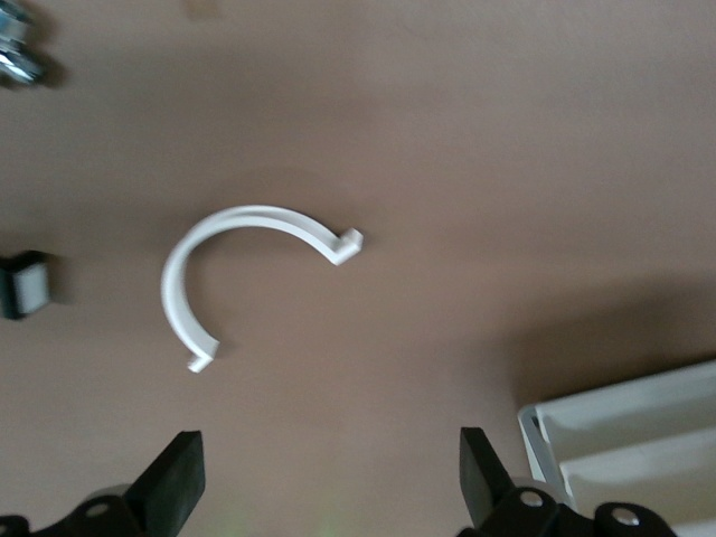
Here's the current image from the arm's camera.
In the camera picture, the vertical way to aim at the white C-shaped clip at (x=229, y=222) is up.
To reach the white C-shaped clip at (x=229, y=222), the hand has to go left.
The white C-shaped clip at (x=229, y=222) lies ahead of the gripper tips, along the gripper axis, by 0.172 m.
